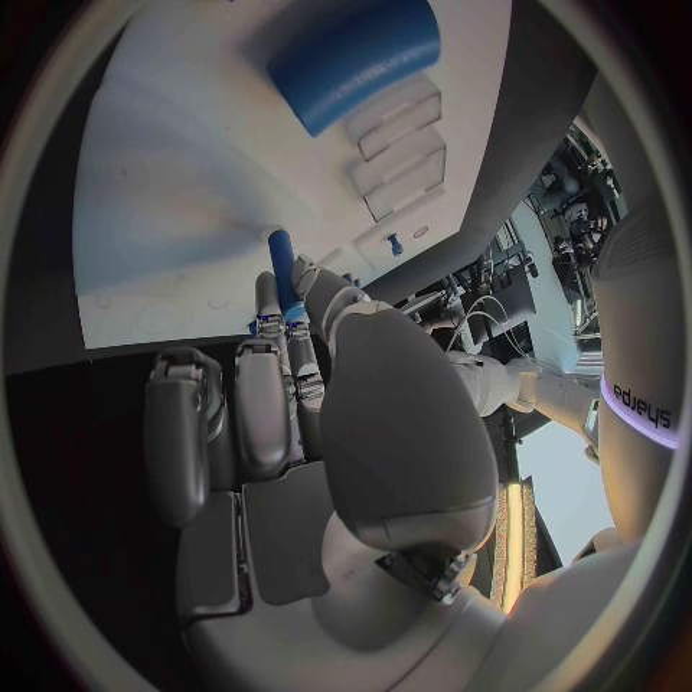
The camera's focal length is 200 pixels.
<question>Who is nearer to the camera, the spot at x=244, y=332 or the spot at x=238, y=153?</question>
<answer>spot at x=238, y=153</answer>
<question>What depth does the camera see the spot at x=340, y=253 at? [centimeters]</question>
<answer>21.4</answer>
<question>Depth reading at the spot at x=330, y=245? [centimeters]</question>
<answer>19.5</answer>
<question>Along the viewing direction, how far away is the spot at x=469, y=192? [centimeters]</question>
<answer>18.1</answer>
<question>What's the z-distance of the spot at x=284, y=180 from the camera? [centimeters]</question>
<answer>10.3</answer>
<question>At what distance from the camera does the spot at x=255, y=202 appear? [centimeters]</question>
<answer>10.8</answer>
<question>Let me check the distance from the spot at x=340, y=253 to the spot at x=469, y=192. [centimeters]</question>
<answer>17.6</answer>
